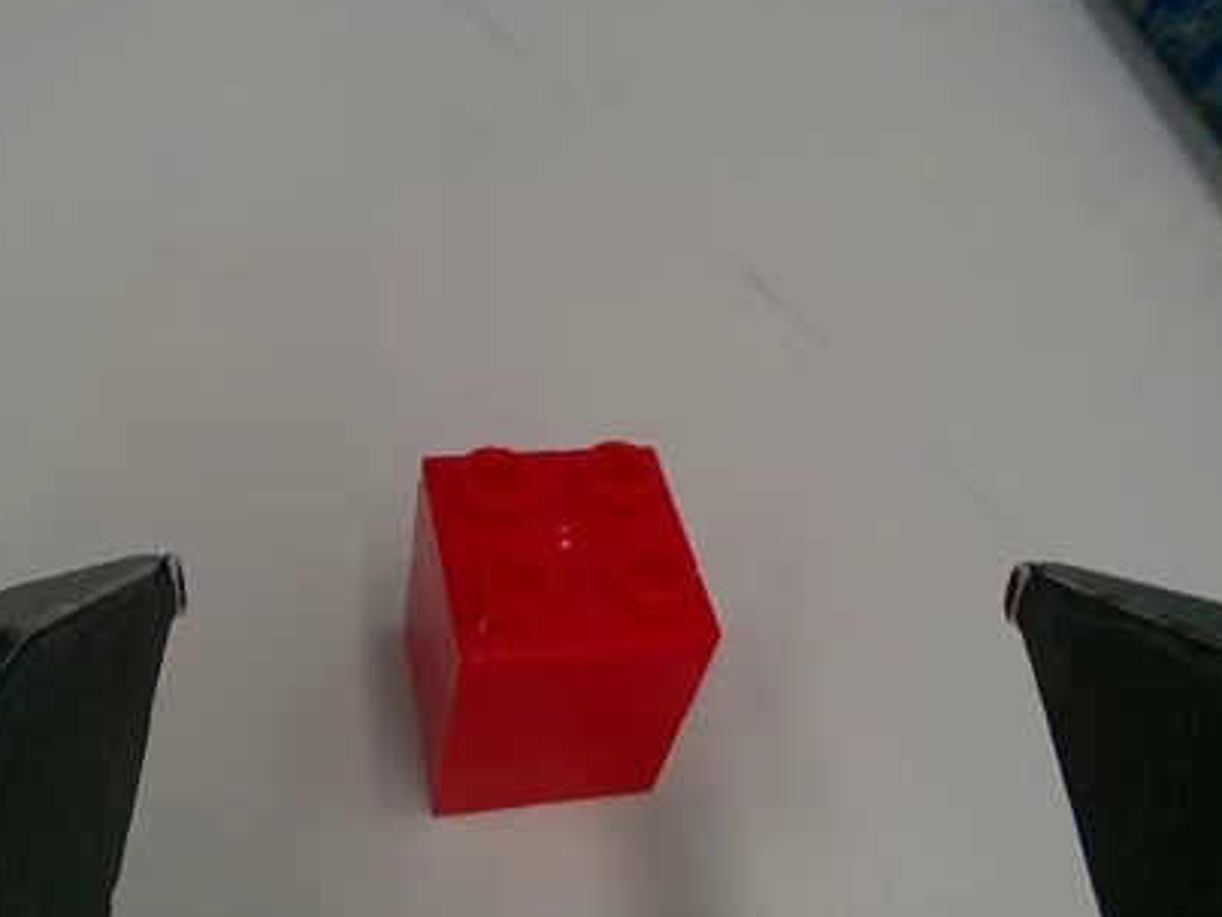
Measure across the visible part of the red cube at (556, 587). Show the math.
Actual size ≈ 4.8 cm
Opposite edges: (541, 453), (582, 799)
Size in the image = √((582 − 541)² + (799 − 453)²) = 348 px
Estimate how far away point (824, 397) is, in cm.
23.1
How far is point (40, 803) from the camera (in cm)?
7.3
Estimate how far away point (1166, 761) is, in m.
0.08
